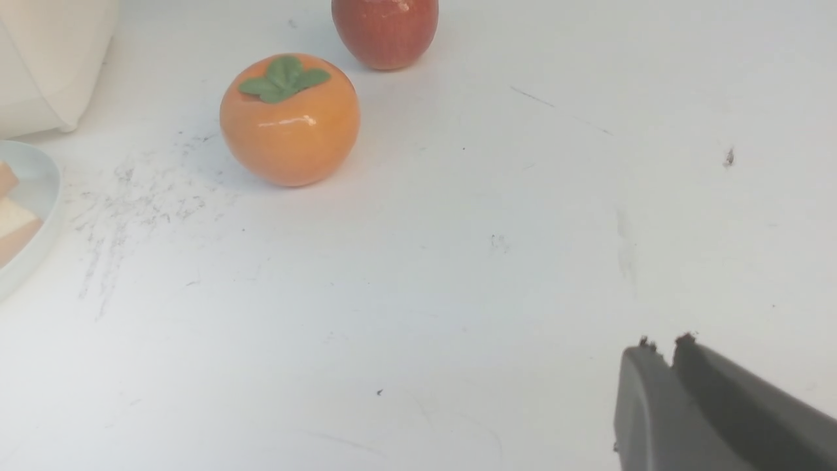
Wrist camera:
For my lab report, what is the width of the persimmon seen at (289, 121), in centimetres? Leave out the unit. 8.0
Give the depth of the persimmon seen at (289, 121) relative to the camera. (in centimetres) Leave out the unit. 33.3
